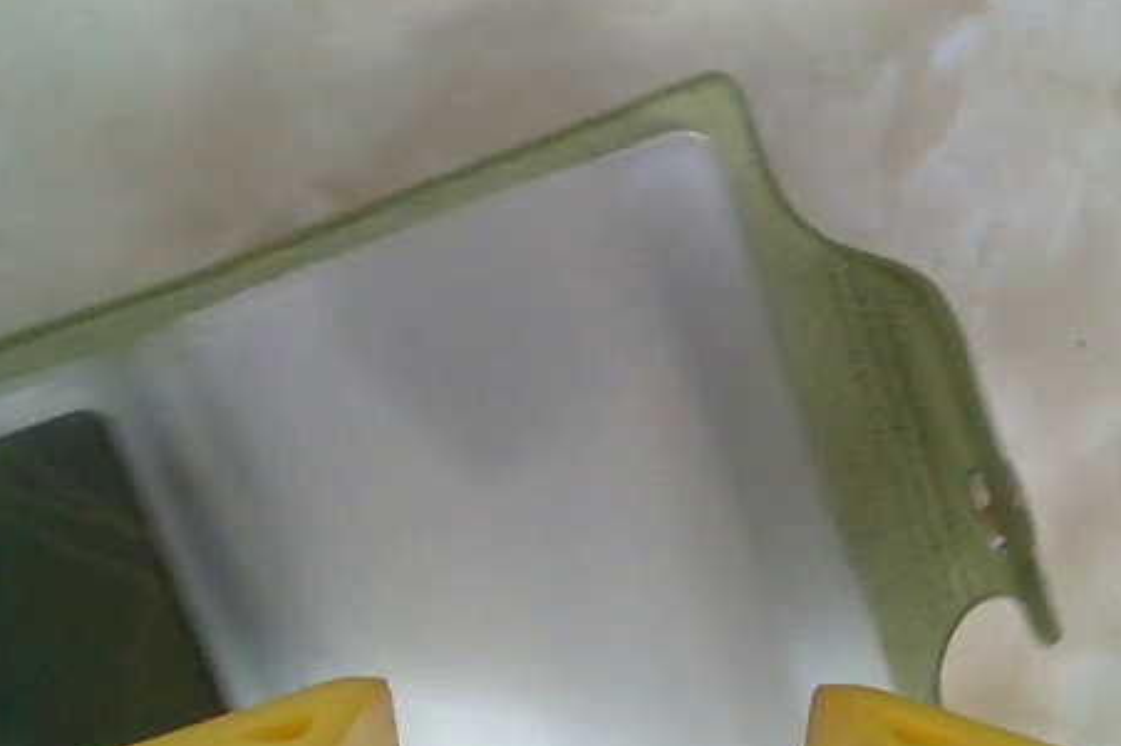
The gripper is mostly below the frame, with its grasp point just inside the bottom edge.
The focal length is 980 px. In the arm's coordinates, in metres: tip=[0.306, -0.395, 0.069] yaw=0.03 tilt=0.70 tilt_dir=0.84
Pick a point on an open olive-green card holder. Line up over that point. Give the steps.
Open olive-green card holder: at (889, 392)
Where the gripper would land: (416, 624)
Offset right in the image ≈ 0.089 m
Offset up in the image ≈ 0.034 m
Image right, in the arm's axes = (cos(yaw), sin(yaw)) = (cos(0.03), sin(0.03)) = (1.000, 0.030)
Image up, in the arm's axes = (-sin(yaw), cos(yaw)) = (-0.030, 1.000)
Move = offset right · image right + offset up · image up = 0.089 · (1.000, 0.030) + 0.034 · (-0.030, 1.000) = (0.088, 0.037) m
New position = tip + move = (0.306, -0.395) + (0.088, 0.037) = (0.394, -0.358) m
Distance to move = √(0.088² + 0.037²) = 0.095 m
Lined up before the move (within 0.02 m)? 0.095 ≥ 0.02, so no
